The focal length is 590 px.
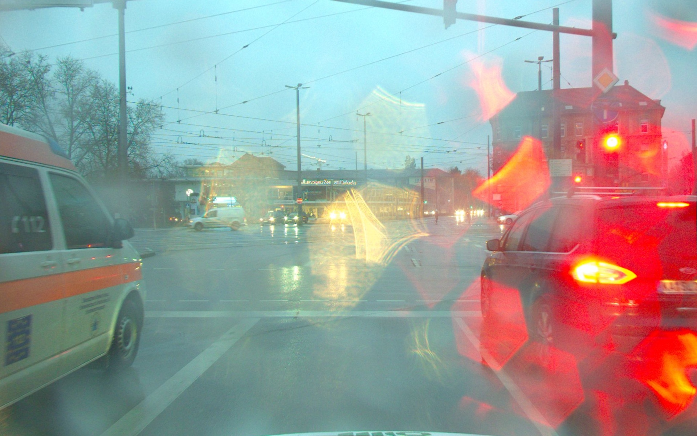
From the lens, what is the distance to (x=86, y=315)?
473cm

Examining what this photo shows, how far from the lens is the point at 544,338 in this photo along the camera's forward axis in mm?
5131

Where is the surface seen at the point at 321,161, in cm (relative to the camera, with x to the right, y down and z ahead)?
(-335, -523, 6049)

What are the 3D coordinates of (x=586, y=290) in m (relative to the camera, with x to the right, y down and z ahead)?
(2.00, 0.62, 5.03)

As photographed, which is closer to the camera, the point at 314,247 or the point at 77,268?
the point at 77,268

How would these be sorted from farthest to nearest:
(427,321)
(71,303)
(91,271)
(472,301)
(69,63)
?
(69,63), (472,301), (427,321), (91,271), (71,303)

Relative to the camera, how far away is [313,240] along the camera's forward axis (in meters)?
60.7

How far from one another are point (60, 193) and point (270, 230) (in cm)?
5613

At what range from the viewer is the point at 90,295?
15.8 feet

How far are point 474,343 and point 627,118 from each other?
26.3 feet

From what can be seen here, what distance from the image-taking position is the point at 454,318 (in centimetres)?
895

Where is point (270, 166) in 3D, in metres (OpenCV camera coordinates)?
(-8.61, -4.65, 59.99)

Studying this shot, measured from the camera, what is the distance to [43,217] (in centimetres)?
430

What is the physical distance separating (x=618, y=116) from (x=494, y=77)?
9.25 ft

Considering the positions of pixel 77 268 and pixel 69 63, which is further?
pixel 69 63

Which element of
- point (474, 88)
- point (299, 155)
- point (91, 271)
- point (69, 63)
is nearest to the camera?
point (91, 271)

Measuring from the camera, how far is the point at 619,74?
12750 millimetres

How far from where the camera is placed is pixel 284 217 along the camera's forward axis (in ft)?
198

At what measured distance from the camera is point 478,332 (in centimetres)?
785

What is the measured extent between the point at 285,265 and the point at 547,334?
183 feet

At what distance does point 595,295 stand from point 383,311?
15.2ft

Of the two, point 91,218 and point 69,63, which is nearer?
point 91,218

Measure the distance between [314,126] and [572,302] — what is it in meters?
56.1
